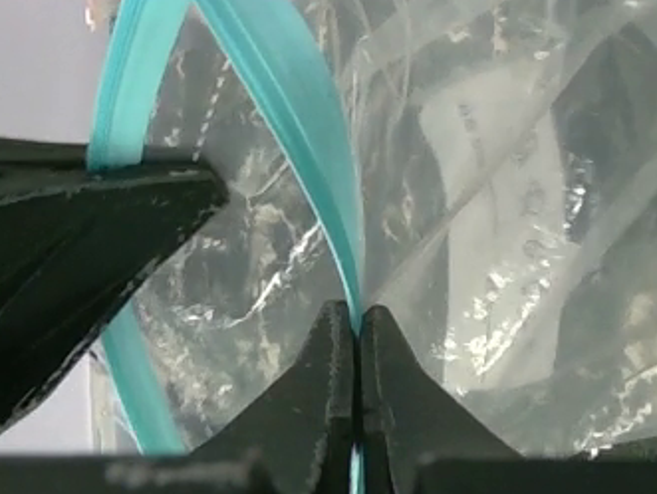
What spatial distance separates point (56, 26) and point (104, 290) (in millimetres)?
603

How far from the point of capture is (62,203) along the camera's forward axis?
177 mm

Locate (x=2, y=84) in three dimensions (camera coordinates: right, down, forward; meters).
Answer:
(-0.296, -0.149, 0.714)

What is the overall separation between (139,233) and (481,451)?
0.440 feet

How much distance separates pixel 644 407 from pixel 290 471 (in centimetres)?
33.5

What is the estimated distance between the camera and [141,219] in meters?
0.192

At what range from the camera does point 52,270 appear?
18.7 centimetres

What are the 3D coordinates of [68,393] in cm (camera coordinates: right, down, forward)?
(-28.5, 16.1, 87.5)

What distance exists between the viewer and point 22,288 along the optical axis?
0.604 feet

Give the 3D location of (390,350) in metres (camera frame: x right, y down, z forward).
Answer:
(0.009, 0.015, 0.115)

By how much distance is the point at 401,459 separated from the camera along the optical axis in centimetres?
7.7

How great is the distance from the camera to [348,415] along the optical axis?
0.093 metres

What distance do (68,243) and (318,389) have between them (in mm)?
105

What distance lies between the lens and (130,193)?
18.5cm

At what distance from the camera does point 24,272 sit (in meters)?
0.183

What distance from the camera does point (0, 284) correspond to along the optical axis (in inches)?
7.13
